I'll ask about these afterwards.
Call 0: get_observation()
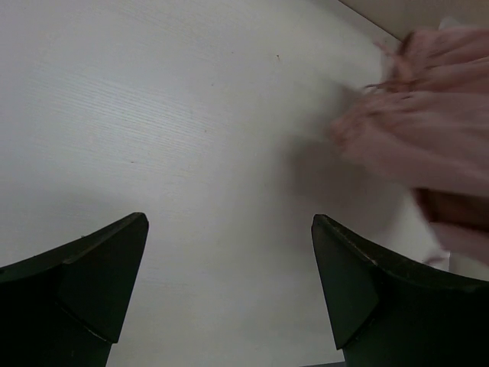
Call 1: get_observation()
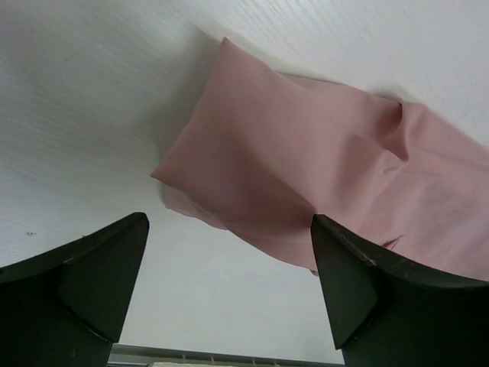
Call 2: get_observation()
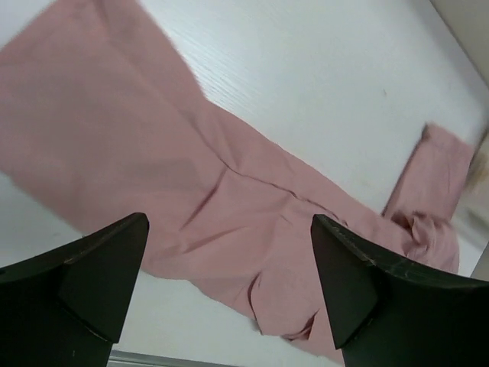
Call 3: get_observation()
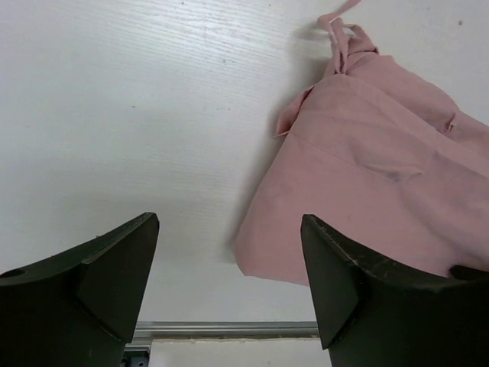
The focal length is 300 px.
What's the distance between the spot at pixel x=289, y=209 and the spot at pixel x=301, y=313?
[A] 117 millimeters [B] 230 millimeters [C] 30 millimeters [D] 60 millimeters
B
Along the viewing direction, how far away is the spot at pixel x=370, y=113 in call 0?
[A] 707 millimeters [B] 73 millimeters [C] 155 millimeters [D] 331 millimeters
D
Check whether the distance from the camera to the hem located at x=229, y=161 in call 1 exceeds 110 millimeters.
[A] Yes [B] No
A
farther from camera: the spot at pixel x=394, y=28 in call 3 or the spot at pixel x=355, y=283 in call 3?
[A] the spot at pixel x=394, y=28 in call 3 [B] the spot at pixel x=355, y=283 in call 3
A
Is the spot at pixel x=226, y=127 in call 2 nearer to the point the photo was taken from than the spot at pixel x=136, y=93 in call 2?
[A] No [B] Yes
A
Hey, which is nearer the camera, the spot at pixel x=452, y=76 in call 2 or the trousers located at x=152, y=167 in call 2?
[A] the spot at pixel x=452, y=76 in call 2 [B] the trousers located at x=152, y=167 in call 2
B
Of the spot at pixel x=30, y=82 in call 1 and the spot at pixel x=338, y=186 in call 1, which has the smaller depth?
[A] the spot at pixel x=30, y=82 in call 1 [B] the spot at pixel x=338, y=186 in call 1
A
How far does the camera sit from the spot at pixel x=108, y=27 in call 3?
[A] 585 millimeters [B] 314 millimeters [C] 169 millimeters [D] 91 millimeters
B
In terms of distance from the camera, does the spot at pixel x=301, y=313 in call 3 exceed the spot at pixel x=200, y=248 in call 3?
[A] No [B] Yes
B
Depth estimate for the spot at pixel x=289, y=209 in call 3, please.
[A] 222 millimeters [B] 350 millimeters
B
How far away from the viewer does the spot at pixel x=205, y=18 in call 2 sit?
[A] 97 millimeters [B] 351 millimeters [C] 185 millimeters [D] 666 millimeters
B
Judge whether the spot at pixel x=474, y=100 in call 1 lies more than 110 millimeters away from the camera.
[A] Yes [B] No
A
